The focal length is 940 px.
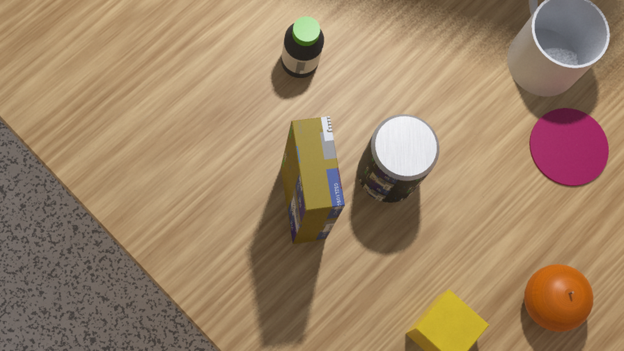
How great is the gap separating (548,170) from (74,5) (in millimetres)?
597

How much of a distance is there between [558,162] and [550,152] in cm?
1.5

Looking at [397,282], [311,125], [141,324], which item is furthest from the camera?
[141,324]

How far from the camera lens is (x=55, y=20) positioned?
1111 mm

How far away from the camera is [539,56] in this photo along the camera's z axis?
1065 mm

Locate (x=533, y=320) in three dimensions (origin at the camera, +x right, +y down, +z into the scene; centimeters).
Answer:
(24.7, 16.1, 104.6)

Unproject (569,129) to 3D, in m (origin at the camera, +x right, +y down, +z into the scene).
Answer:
(0.310, -0.055, 1.133)

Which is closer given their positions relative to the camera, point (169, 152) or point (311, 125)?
point (311, 125)

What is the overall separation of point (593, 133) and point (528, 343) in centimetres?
26.9

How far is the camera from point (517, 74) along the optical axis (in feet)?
3.719

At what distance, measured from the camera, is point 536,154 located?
1.120 metres

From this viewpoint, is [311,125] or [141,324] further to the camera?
[141,324]

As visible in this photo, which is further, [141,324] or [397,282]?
[141,324]

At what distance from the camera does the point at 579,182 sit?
1116 millimetres

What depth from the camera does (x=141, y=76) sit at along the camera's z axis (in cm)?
110.3

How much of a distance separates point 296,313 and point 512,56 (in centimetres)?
40.2

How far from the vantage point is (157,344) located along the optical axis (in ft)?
5.468

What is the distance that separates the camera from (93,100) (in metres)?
1.090

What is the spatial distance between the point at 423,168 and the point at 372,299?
0.557 feet

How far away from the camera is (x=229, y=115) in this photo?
3.612ft

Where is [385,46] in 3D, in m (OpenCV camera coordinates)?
(0.089, -0.157, 1.142)

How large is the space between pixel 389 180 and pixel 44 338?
89.7 centimetres

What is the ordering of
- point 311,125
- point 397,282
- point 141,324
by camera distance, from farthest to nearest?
1. point 141,324
2. point 397,282
3. point 311,125
